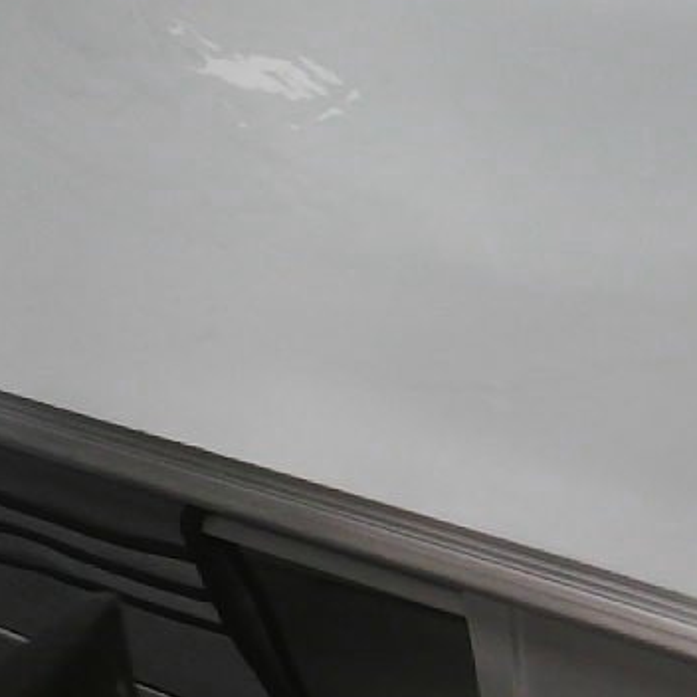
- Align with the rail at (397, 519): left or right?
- Left!
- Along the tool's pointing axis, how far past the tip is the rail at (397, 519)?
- Close to 0.181 m.
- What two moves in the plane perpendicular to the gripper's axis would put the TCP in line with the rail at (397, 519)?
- The gripper should go 0.013 m to the left and 0.078 m down.
